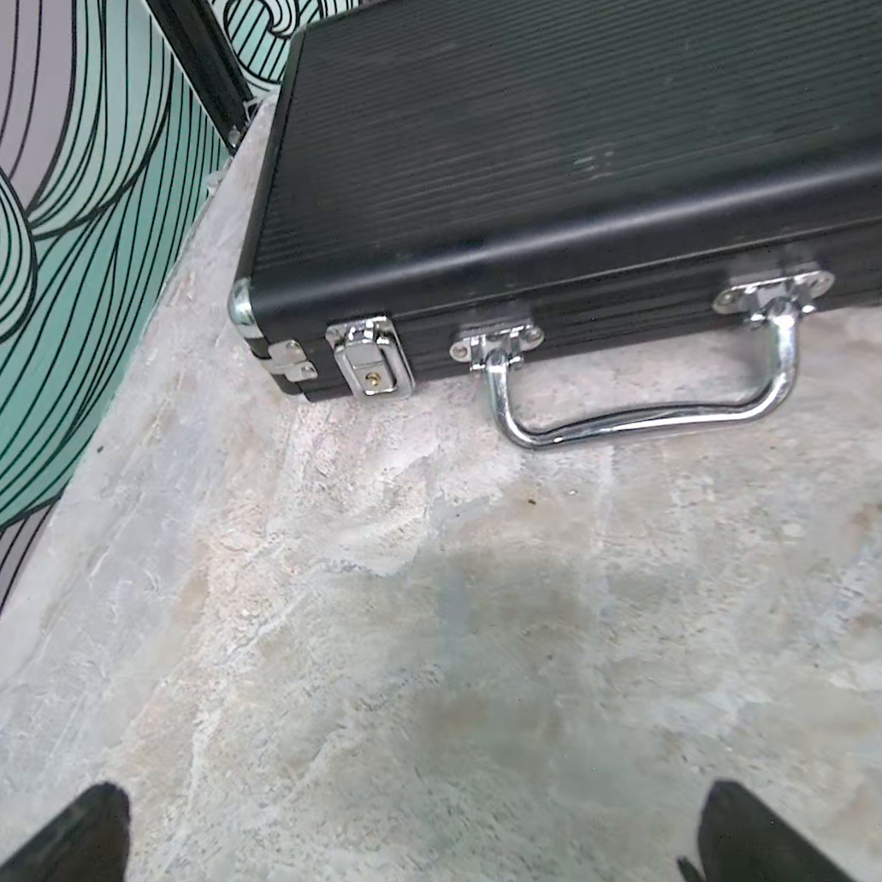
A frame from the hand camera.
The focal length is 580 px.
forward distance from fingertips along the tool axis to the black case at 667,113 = 17.0 centimeters
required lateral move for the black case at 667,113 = Right
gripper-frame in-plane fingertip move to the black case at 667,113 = Right by 8.9 centimeters, up by 10.3 centimeters
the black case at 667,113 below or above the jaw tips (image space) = Above
